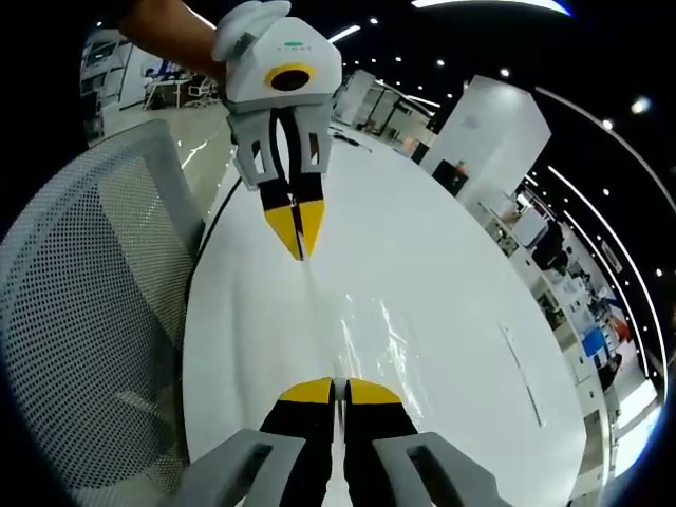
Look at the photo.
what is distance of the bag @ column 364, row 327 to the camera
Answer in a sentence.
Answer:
The bag @ column 364, row 327 sits about 26.5 cm away.
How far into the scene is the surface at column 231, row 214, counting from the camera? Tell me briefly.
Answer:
Depth: 30.1 cm.
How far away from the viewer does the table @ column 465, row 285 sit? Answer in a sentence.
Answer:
It's 46.4 cm away.
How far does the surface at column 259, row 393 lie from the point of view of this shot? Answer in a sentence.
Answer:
Its depth is about 16.6 cm.
